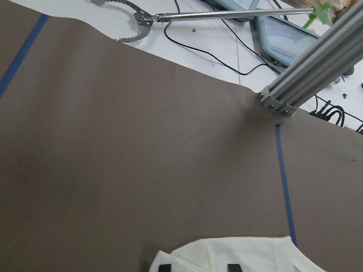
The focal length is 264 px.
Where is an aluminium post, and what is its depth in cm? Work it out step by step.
Position in the image: (318, 70)
Edges: (309, 48), (336, 78)
Apparent size = √((336 − 309)² + (78 − 48)²) = 40 px
True size ≈ 6.3 cm
Depth = focal length × true size / apparent size = 264 × 6.3 / 40 = 41.6 cm
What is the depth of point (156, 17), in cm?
62.6
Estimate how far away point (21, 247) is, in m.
0.232
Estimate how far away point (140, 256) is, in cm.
27.3
